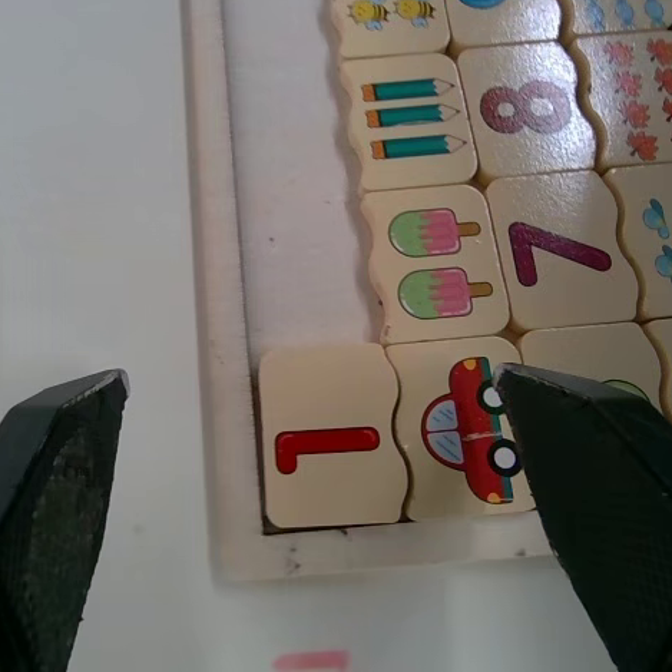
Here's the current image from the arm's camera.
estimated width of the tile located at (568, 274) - 2.6 centimeters
